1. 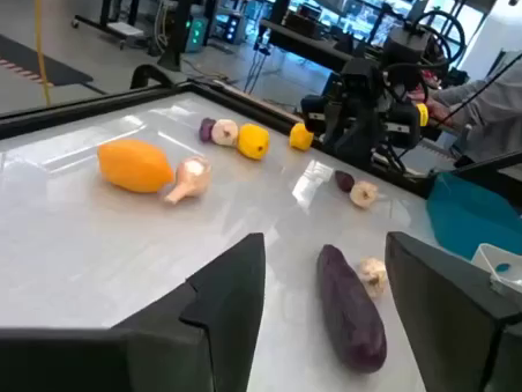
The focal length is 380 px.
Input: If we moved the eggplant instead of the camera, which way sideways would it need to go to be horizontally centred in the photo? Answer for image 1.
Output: left
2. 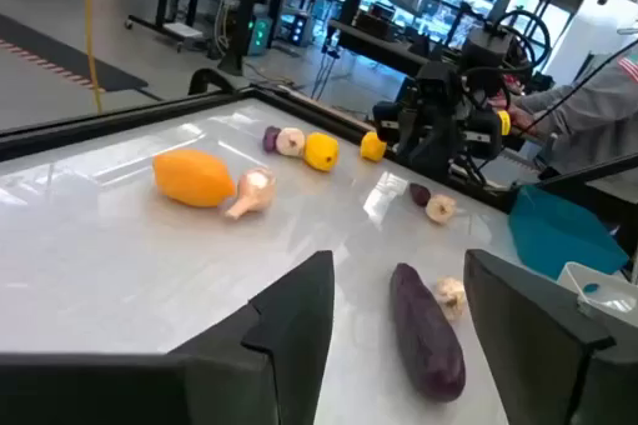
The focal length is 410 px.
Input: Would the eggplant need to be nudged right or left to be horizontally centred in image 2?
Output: left
